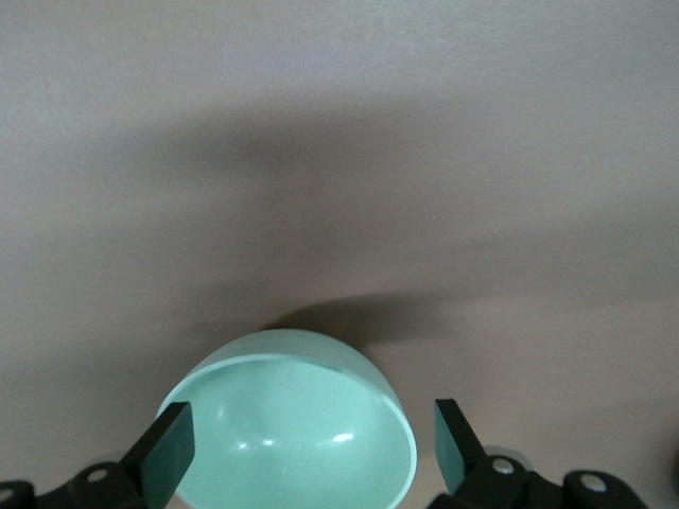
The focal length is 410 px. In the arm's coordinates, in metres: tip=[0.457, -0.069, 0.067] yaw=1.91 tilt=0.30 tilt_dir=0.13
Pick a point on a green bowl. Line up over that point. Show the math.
Green bowl: at (302, 428)
Where the gripper would land: (323, 347)
Error right in the image ≈ -0.019 m
Error up in the image ≈ -0.083 m
Image right, in the arm's axes = (cos(yaw), sin(yaw)) = (cos(1.91), sin(1.91)) = (-0.333, 0.943)
Image up, in the arm's axes = (-sin(yaw), cos(yaw)) = (-0.943, -0.333)
Move = error right · image right + error up · image up = -0.019 · (-0.333, 0.943) + (-0.083) · (-0.943, -0.333) = (0.085, 0.010) m
New position = tip + move = (0.457, -0.069) + (0.085, 0.010) = (0.542, -0.059) m
Distance to move = √(0.085² + 0.010²) = 0.086 m
Lined up before the move (within 0.02 m)? 0.086 ≥ 0.02, so no
